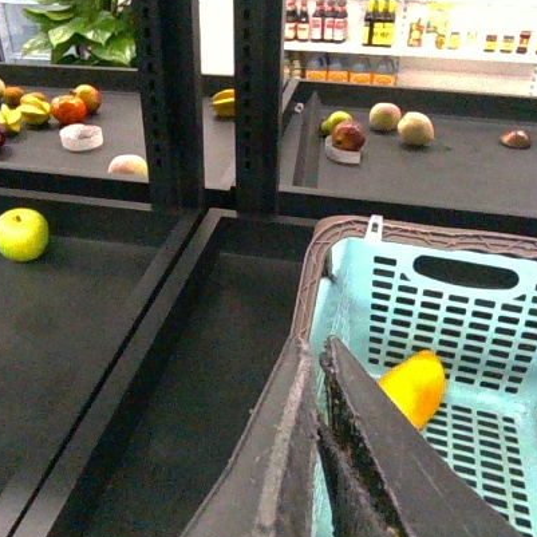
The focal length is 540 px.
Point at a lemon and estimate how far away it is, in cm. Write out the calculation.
Pixel: (415, 385)
Opposite edges: (402, 364), (439, 406)
Size in the image = sqrt((439 - 402)^2 + (406 - 364)^2) = 56 px
Actual size ≈ 5.6 cm
Depth = focal length * actual size / size in the image = 540 * 5.6 / 56 = 54.0 cm
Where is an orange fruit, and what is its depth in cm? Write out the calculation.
Pixel: (67, 107)
Opposite edges: (51, 111), (86, 111)
Size in the image = 86 - 51 = 35 px
Actual size ≈ 8.8 cm
Depth = focal length * actual size / size in the image = 540 * 8.8 / 35 = 135.8 cm
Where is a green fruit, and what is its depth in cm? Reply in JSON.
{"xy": [338, 117], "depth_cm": 132.5}
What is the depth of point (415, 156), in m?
1.255
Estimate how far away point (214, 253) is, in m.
0.846
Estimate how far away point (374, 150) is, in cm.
128.3
